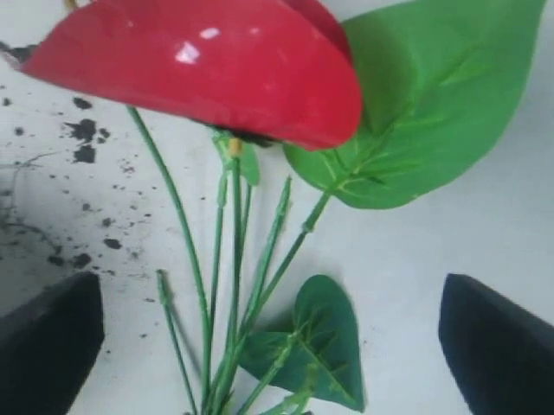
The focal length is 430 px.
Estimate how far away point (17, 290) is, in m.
0.217
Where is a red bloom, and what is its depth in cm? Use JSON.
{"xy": [209, 70], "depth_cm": 10.6}
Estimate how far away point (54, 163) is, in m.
0.206
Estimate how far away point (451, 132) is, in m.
0.137
